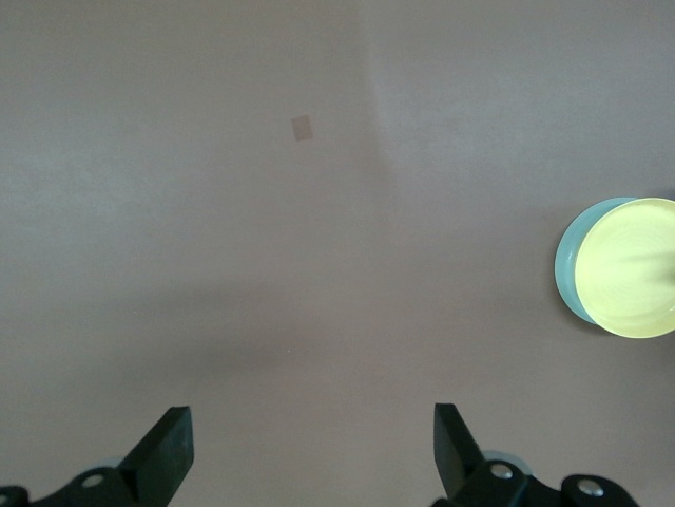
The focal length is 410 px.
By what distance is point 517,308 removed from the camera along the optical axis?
1.874ft

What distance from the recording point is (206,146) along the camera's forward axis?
0.537 metres

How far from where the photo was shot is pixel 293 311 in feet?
1.869

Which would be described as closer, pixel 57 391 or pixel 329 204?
pixel 329 204

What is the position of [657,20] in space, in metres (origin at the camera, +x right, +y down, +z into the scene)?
(0.401, -0.301, 0.517)

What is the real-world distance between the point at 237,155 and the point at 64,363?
388mm

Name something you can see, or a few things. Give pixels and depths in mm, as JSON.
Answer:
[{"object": "table", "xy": [313, 444], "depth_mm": 599}]

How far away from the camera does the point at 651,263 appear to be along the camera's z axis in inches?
21.01

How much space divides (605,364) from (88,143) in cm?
78.0

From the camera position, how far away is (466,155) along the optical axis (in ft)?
1.773

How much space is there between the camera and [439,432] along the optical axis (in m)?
0.139

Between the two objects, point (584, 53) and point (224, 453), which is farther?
point (224, 453)

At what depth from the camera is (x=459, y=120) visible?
53.4 cm

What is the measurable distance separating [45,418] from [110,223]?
308 mm

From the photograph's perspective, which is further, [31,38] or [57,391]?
[57,391]

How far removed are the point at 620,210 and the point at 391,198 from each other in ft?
0.965

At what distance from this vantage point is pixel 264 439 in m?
0.598

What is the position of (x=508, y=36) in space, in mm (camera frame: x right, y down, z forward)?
(215, -283, 519)
